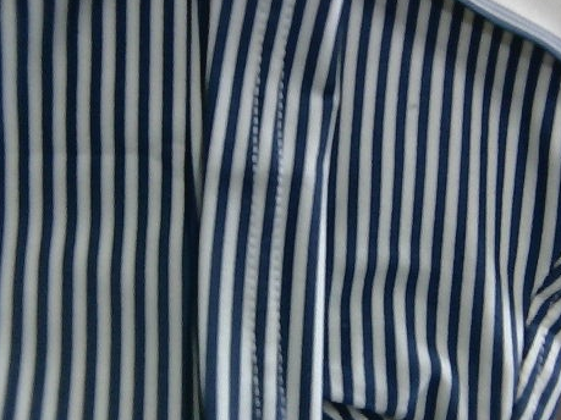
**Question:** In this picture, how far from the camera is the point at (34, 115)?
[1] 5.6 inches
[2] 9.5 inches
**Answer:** 1

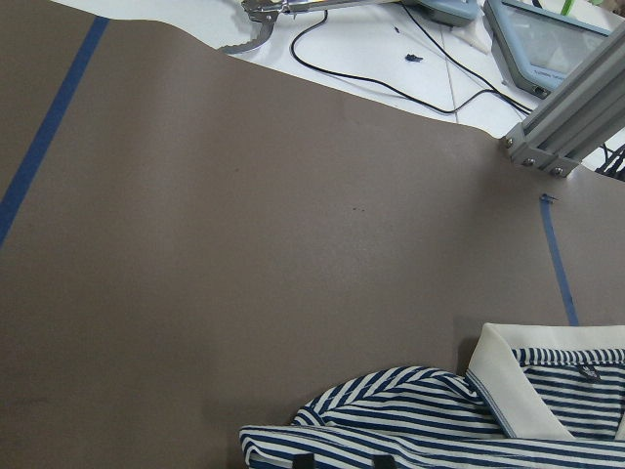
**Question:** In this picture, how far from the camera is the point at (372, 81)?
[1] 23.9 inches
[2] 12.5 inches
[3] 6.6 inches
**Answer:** 1

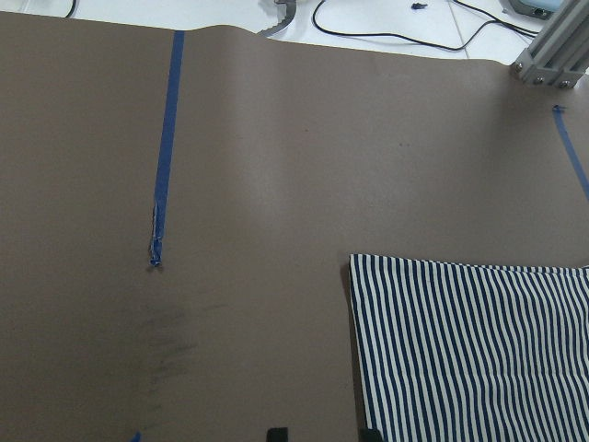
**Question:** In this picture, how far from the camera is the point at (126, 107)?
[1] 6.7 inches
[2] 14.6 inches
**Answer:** 2

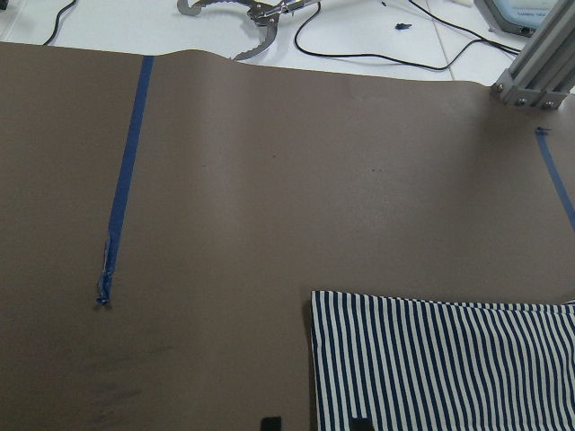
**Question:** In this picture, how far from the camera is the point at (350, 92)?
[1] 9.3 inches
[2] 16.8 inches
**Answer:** 2

